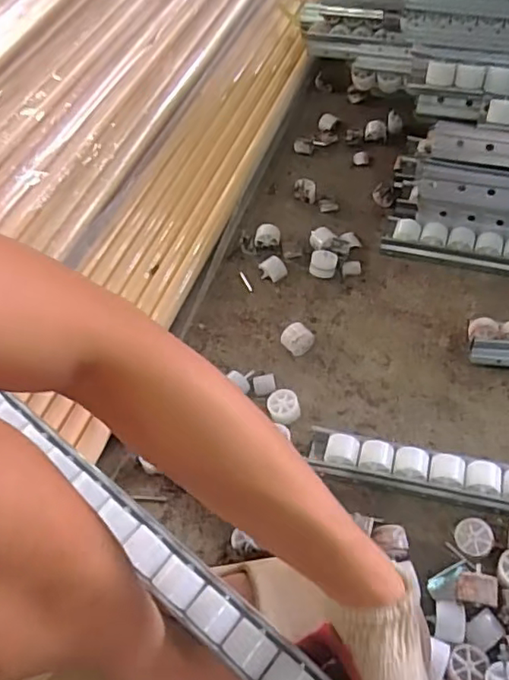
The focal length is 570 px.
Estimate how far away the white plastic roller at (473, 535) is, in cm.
55.0
